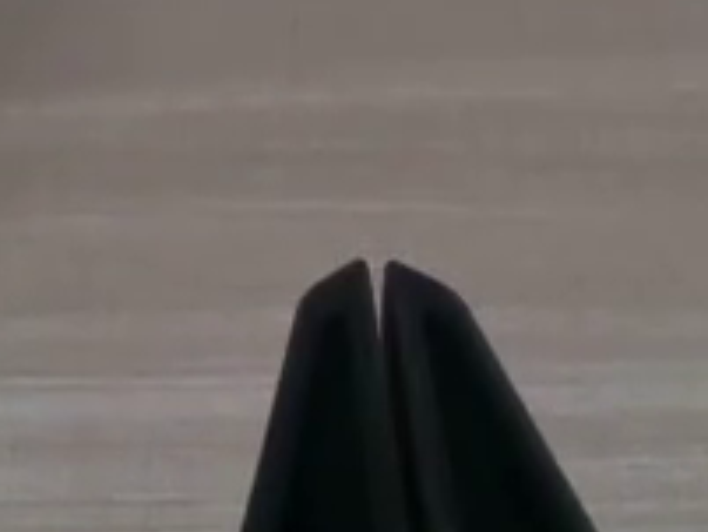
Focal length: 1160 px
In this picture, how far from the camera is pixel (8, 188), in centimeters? 44 centimeters
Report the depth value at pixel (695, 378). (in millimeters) 394 millimeters
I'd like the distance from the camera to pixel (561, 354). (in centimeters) 40 centimeters
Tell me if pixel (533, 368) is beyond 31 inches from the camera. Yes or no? no
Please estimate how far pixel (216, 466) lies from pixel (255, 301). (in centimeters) 7 centimeters
